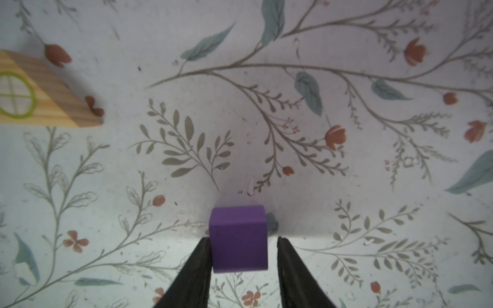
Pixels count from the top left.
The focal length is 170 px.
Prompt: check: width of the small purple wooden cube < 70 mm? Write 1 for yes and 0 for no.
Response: 1

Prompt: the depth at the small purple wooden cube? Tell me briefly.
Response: Depth: 87 mm.

